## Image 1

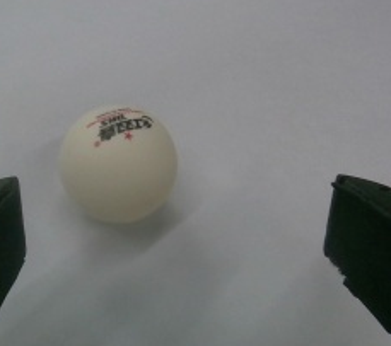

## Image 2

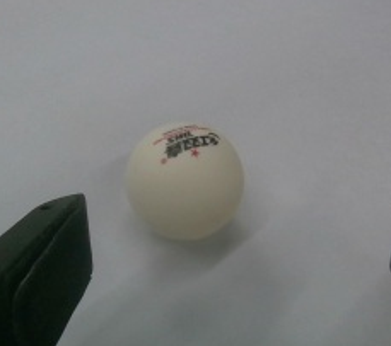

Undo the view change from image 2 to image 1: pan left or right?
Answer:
Left.
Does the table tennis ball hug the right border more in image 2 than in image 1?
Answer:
Yes.
